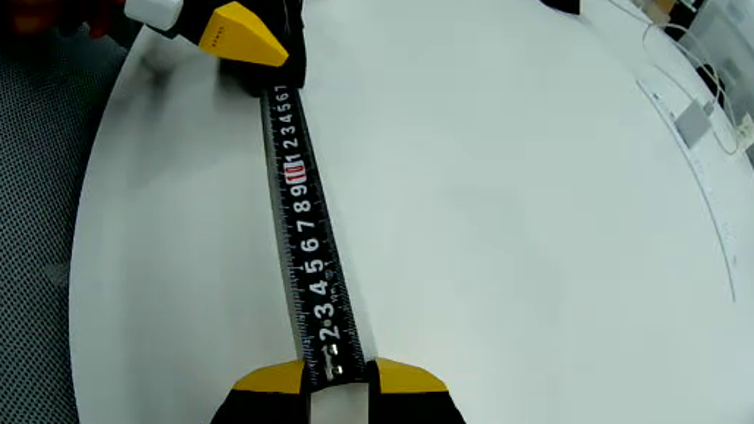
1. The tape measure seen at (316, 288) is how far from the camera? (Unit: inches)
4.6 inches
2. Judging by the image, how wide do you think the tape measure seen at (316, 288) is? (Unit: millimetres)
23 millimetres
